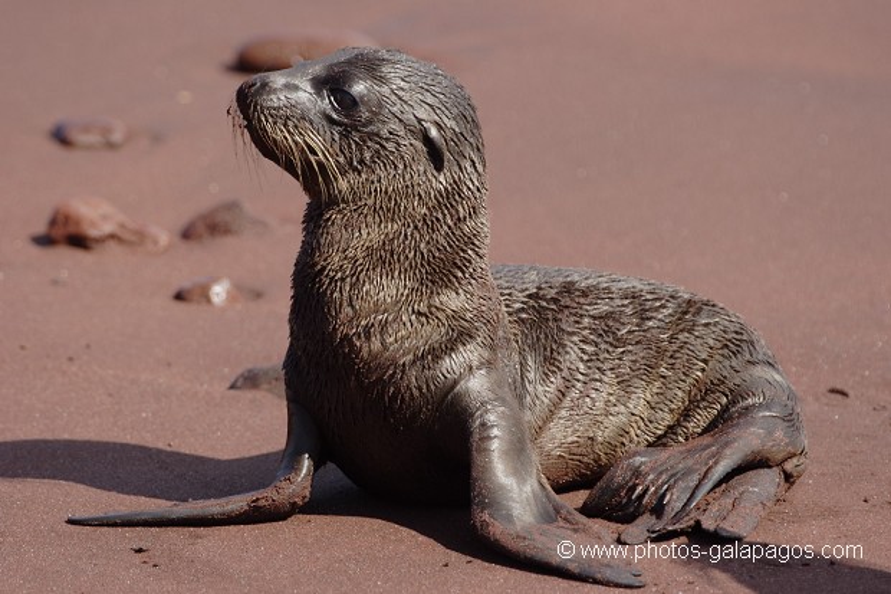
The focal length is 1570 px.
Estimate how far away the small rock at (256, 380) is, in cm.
799.2
